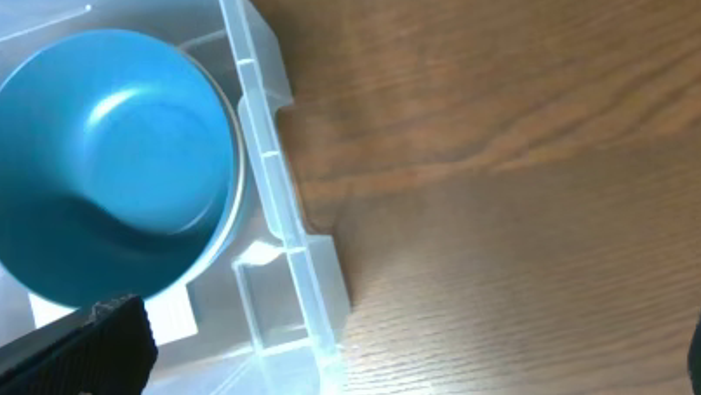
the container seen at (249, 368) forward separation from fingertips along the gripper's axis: 23.2 cm
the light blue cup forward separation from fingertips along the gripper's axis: 28.3 cm
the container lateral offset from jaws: left by 12.1 cm
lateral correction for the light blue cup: left
